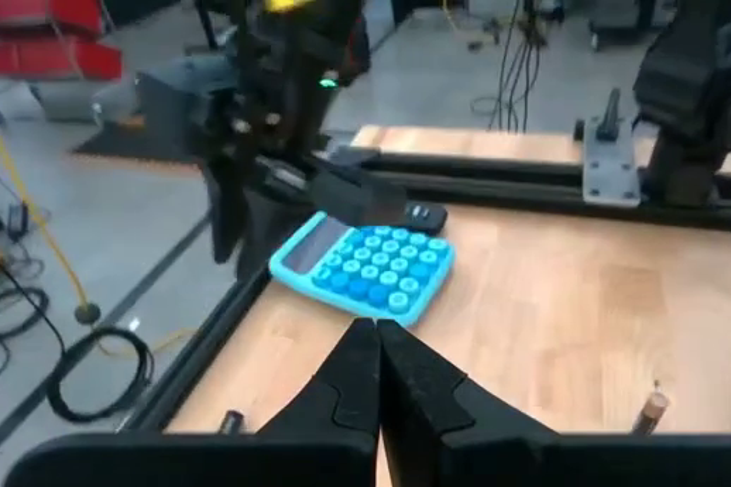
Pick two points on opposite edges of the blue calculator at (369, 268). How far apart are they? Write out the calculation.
True span: about 15.8 cm
Edge pixels: (282, 245), (438, 287)
Span in the image = sqrt((438 - 282)^2 + (287 - 245)^2) = 162 px
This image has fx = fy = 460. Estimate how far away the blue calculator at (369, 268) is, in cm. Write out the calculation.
Distance from the camera = focal length * true span / span in the image = 460 * 15.8 / 162 = 44.9 cm
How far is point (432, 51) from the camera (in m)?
3.424
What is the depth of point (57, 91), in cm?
348.5
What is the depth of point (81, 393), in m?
1.414
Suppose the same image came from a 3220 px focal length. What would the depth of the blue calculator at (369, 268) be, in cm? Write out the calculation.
Distance from the camera = focal length * true span / span in the image = 3220 * 15.8 / 162 = 314.0 cm
